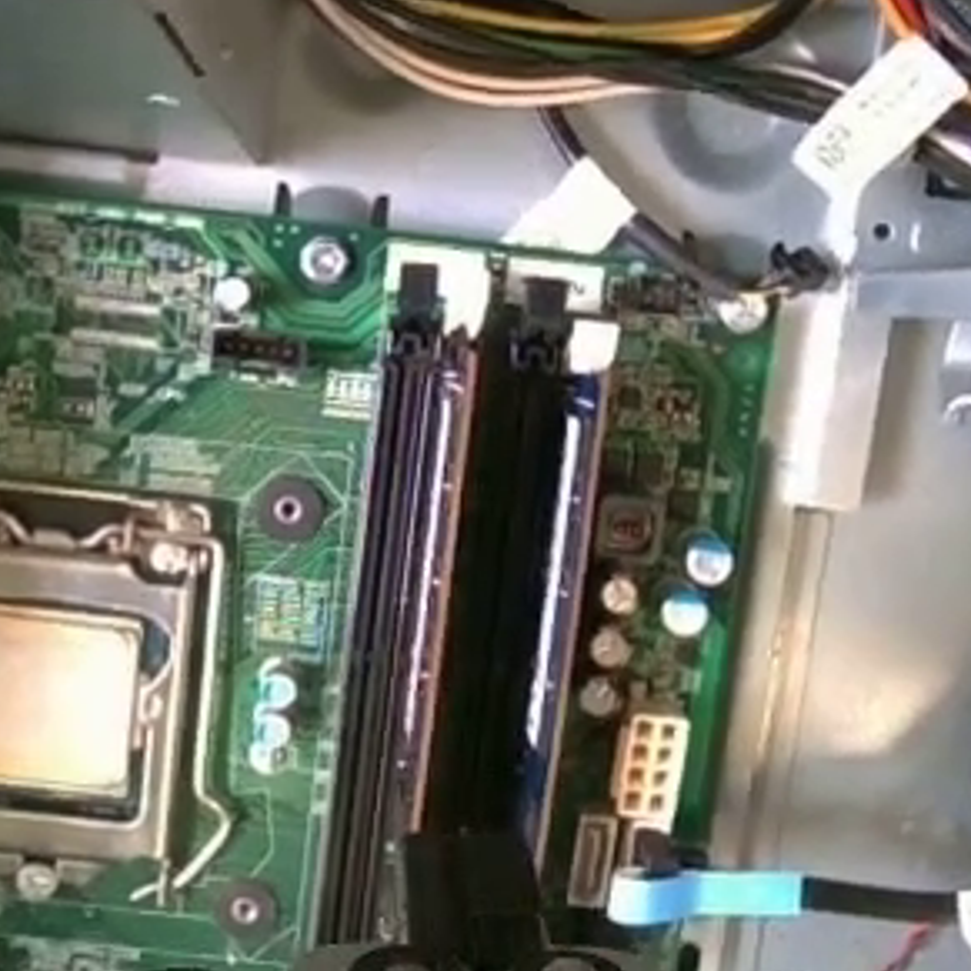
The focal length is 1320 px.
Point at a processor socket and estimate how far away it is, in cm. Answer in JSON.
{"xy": [75, 598], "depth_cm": 22.7}
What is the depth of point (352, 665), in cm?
22.8
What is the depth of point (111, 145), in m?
0.22
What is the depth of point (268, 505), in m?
0.23
